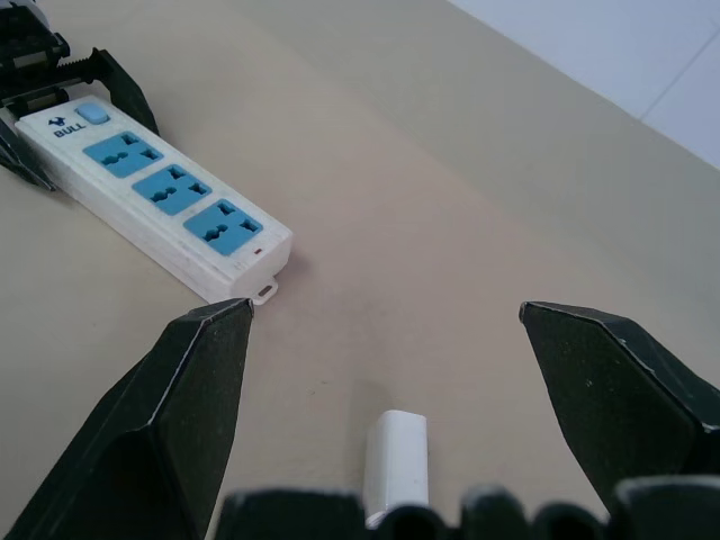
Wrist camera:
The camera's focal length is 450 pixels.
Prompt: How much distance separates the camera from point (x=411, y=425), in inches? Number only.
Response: 8.2

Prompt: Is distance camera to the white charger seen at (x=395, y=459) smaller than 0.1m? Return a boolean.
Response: false

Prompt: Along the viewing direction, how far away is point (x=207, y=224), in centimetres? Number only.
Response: 24.1

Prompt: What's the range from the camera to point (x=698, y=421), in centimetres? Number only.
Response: 5.7

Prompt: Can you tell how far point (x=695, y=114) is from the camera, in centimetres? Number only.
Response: 51.5

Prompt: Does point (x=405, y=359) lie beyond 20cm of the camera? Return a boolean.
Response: true

